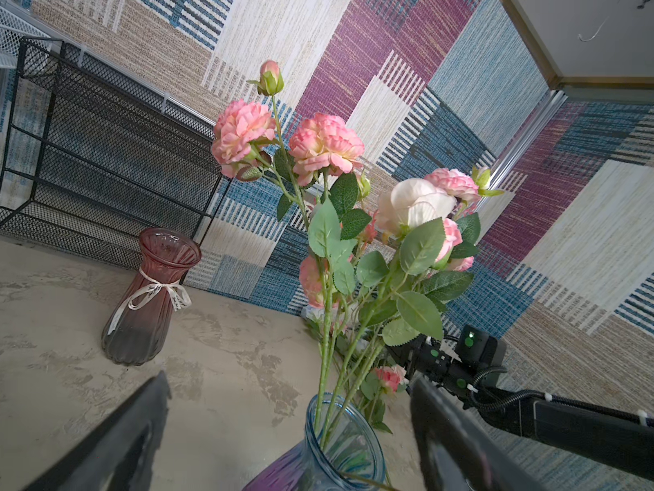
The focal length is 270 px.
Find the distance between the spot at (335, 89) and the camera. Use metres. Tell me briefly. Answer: The camera is 0.641 m from the spot at (335, 89).
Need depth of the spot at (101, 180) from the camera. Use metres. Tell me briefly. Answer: I'd estimate 0.512 m.
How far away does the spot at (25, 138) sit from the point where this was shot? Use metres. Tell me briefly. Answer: It's about 0.430 m away.
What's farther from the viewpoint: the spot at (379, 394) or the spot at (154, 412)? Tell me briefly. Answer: The spot at (379, 394), it's more distant.
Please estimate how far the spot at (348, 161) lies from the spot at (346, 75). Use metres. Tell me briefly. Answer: My estimate is 0.460 m.
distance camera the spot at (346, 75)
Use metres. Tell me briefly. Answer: Roughly 0.635 m from the viewpoint.
